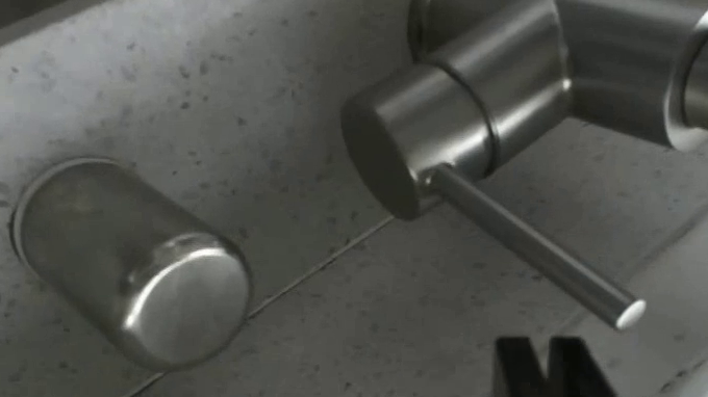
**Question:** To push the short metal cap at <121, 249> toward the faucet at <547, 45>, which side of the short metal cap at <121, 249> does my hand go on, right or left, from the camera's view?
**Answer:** left

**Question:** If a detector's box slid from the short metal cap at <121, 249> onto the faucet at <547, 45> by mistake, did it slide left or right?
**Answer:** right

